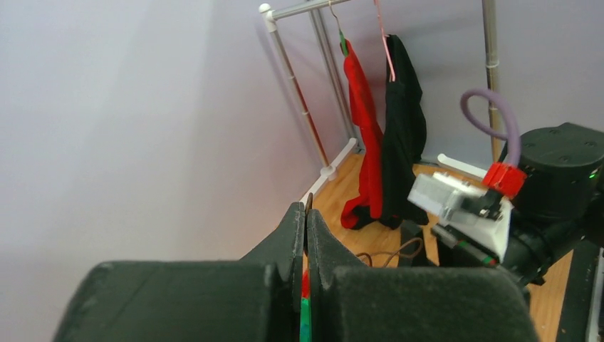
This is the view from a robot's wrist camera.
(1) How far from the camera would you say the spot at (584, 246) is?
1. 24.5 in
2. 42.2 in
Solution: 1
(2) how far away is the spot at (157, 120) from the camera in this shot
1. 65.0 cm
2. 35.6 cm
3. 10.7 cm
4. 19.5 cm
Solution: 1
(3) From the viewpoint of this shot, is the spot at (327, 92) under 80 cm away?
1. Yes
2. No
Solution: 2
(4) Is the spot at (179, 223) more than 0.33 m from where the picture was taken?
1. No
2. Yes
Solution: 2
